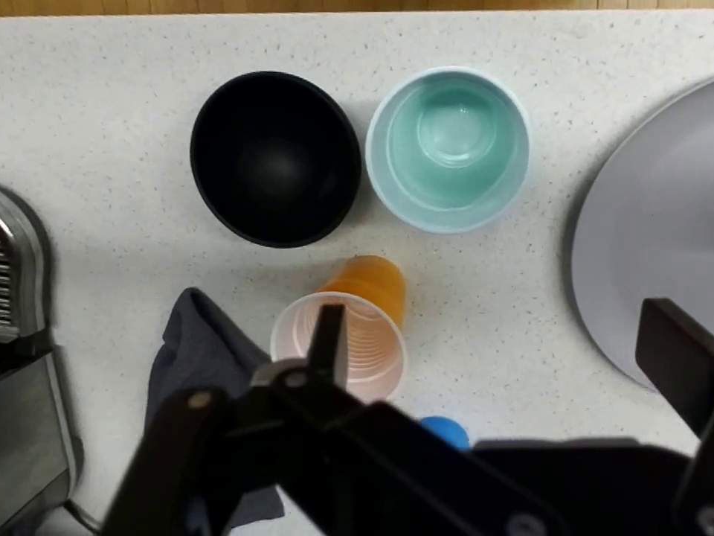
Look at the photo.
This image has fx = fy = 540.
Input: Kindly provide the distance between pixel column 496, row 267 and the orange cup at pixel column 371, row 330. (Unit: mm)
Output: Taking depth into account, pixel column 496, row 267 and the orange cup at pixel column 371, row 330 are 114 millimetres apart.
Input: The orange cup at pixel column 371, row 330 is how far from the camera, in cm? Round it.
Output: The orange cup at pixel column 371, row 330 is at a depth of 44 centimetres.
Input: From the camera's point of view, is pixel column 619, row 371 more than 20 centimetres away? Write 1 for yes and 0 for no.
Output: 1
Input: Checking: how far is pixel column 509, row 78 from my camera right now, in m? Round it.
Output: The distance from the camera to pixel column 509, row 78 is 0.38 metres.
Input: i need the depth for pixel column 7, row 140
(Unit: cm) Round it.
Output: The distance between the lens and pixel column 7, row 140 is 49 centimetres.
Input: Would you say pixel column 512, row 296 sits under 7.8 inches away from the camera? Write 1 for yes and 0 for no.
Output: 0
